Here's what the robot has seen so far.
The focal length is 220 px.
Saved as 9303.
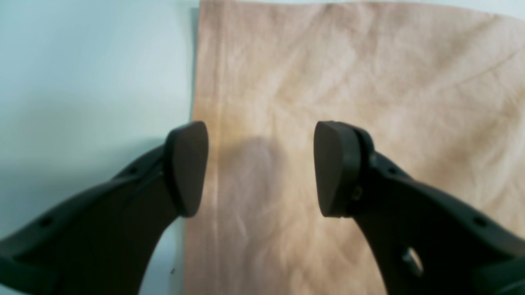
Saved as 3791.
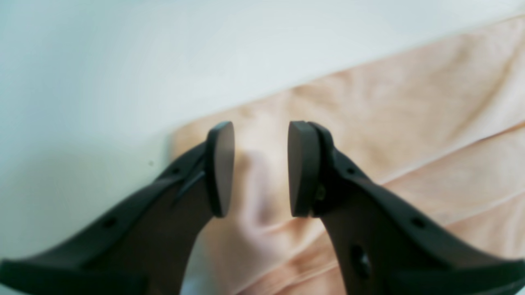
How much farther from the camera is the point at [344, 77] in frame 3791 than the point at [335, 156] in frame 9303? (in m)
0.083 meters
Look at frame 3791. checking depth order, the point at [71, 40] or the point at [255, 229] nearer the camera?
the point at [255, 229]
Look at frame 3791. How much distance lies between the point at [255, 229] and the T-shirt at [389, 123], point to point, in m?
0.118 meters
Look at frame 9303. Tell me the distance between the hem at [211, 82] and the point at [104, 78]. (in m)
0.087 meters
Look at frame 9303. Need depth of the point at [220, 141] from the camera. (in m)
0.159 meters
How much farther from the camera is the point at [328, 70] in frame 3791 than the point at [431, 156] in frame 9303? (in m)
0.024 meters
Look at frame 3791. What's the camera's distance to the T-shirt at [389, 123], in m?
0.153 meters
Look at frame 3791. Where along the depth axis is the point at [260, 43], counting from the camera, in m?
0.181 meters
